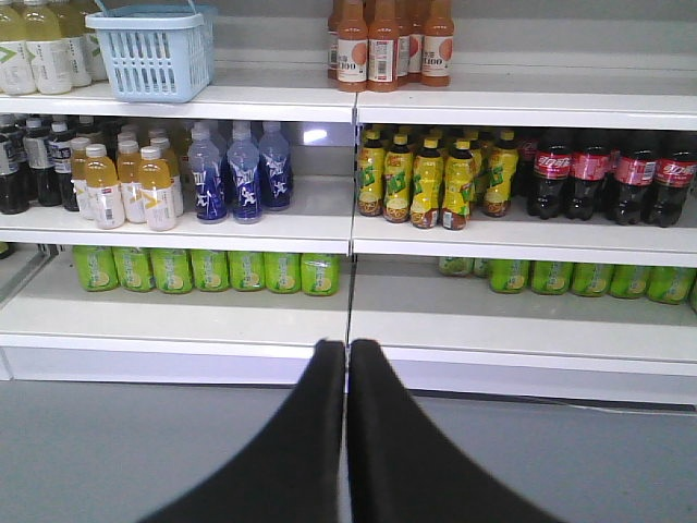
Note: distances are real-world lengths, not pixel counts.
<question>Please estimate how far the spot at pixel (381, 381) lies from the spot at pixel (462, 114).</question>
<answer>1.01 meters.</answer>
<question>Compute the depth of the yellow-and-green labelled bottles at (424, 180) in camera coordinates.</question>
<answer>1.19 meters.</answer>
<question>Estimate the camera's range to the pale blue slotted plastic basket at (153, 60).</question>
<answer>0.99 meters.</answer>
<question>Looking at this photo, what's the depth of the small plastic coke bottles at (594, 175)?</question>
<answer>1.23 meters.</answer>
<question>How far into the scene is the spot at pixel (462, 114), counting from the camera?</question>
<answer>1.05 meters.</answer>
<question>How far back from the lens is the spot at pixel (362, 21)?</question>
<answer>1.10 meters.</answer>
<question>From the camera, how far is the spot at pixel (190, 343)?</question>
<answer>1.28 meters.</answer>
